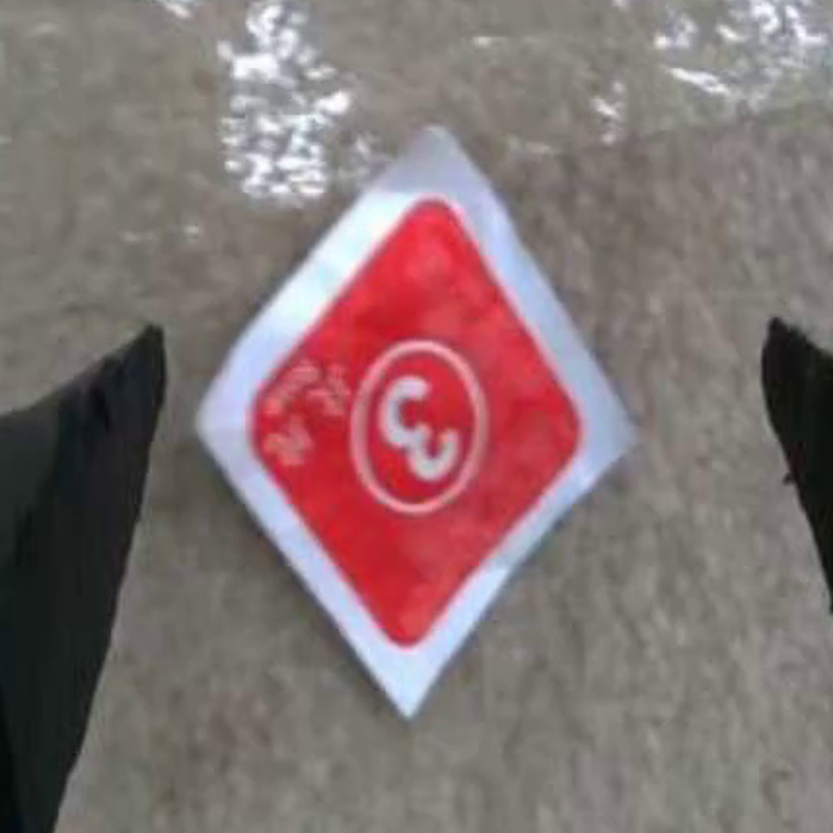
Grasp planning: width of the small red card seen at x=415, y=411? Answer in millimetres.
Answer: Approx. 56 mm.
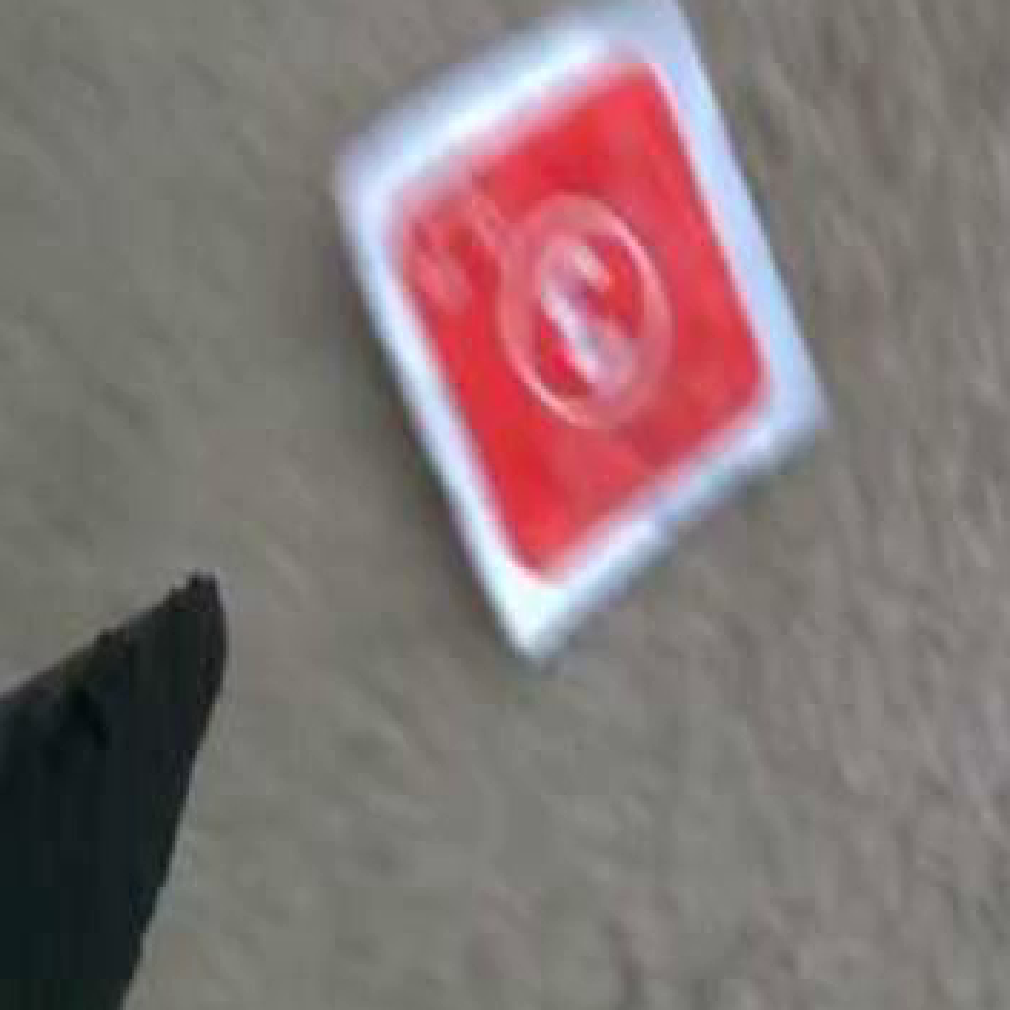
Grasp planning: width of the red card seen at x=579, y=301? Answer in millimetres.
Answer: Approx. 44 mm.
